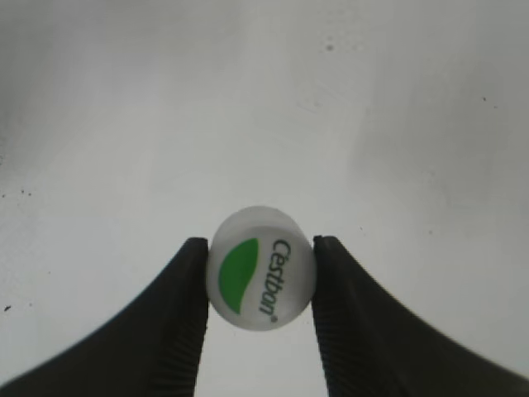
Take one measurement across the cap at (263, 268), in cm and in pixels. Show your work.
Actual size ≈ 2.9 cm
Edge pixels: (207, 262), (315, 274)
Apparent size = sqrt((315 - 207)^2 + (274 - 262)^2) = 109 px
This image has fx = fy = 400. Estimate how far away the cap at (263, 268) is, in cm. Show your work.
Depth = focal length * actual size / apparent size = 400 * 2.9 / 109 = 10.6 cm
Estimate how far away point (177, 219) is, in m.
0.170
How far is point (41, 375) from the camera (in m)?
0.060
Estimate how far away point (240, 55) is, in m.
0.155
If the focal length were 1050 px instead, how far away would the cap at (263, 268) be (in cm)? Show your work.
Depth = focal length * actual size / apparent size = 1050 * 2.9 / 109 = 27.9 cm
